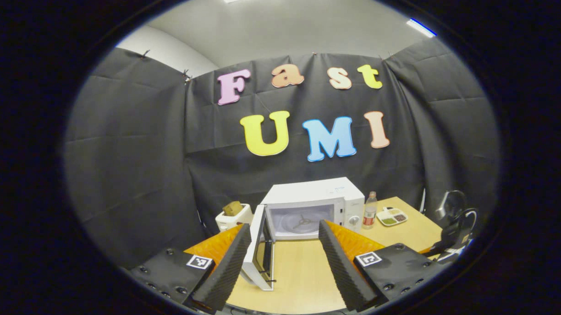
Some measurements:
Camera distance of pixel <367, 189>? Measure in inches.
The depth is 39.0 inches.
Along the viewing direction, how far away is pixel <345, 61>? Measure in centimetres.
Approximately 100.6 centimetres.
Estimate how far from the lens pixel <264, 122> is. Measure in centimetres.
Approximately 104.5 centimetres.
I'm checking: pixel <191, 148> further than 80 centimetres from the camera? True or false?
True.
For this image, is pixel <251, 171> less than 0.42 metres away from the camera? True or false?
False.
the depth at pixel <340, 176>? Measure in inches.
I'd estimate 40.3 inches.
